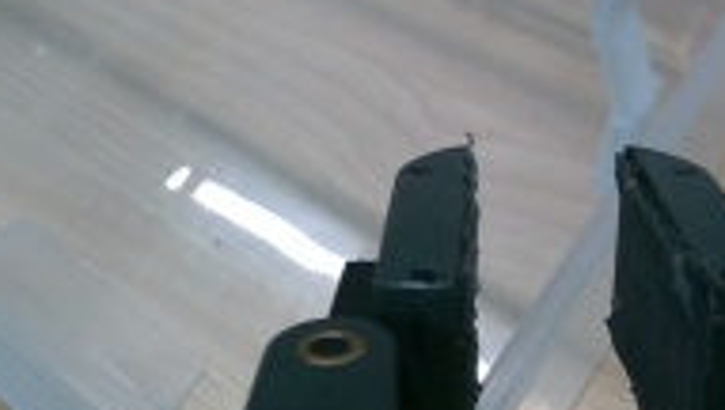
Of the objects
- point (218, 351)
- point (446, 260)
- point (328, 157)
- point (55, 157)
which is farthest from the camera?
point (55, 157)

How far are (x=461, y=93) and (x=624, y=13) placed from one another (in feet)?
0.200

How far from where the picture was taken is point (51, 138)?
30.3 centimetres

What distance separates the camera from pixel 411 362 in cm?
7.9

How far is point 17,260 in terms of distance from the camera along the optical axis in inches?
11.04

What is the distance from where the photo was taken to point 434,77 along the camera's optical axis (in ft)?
0.912

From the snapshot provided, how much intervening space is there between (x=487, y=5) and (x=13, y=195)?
0.570 ft

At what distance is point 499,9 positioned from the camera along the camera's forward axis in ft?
0.938

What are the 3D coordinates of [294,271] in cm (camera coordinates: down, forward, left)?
(2.0, 25.5, 1.9)

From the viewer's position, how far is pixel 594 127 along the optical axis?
25.4 centimetres

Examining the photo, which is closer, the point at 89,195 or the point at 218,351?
the point at 218,351

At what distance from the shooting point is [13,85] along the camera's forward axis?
0.320 metres

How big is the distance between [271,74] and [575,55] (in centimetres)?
10.6

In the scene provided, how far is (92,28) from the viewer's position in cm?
32.6

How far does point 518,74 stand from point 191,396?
14.2 cm

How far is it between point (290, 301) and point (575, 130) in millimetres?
102

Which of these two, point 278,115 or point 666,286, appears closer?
point 666,286

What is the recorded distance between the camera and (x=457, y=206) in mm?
91

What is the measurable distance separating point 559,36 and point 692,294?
213 mm

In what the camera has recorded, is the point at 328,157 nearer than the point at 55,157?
Yes

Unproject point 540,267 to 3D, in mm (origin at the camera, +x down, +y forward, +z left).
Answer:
(18, 236, -52)

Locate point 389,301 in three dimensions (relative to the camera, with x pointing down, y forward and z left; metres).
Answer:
(0.009, 0.077, -0.003)

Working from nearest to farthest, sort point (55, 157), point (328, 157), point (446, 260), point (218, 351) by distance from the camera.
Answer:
point (446, 260) → point (218, 351) → point (328, 157) → point (55, 157)
